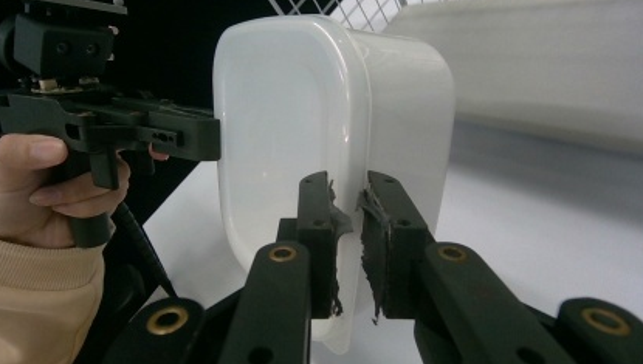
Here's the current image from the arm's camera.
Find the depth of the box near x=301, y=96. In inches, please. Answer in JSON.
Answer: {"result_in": 5.1}
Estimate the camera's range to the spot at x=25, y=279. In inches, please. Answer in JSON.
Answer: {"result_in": 9.6}
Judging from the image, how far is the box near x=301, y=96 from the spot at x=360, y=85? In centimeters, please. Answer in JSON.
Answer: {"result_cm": 3.8}
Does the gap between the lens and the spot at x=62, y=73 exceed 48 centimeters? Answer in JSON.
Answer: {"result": false}
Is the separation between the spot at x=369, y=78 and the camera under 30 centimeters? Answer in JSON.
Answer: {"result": true}
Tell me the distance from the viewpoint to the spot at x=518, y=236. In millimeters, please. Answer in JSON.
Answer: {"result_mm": 216}
